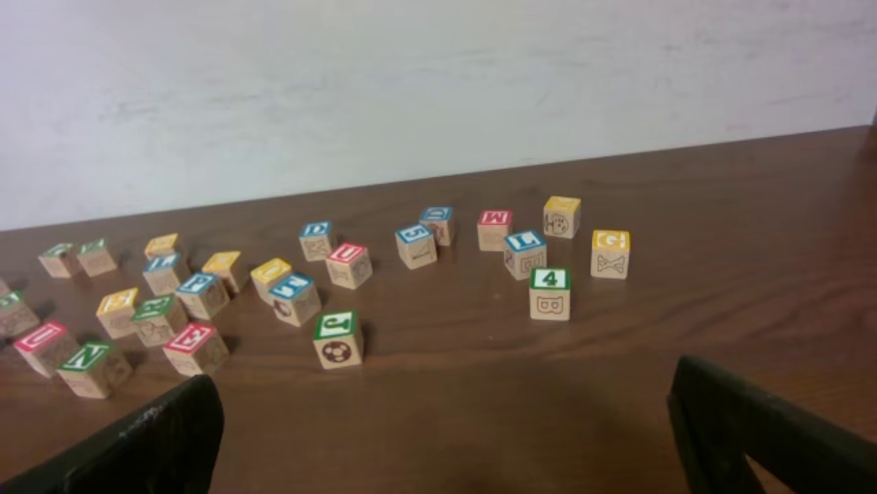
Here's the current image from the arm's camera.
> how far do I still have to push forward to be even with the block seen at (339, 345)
Roughly 194 millimeters.
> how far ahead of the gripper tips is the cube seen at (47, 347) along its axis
That'd be 220 millimeters.
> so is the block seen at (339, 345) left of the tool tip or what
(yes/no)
yes
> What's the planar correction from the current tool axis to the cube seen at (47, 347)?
Aligning the claw with the cube seen at (47, 347) in gripper coordinates takes 319 millimeters to the left and 156 millimeters down.
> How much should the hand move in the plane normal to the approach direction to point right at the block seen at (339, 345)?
The in-plane displacement from the gripper axis to the block seen at (339, 345) amounts to 71 millimeters to the left and 131 millimeters down.
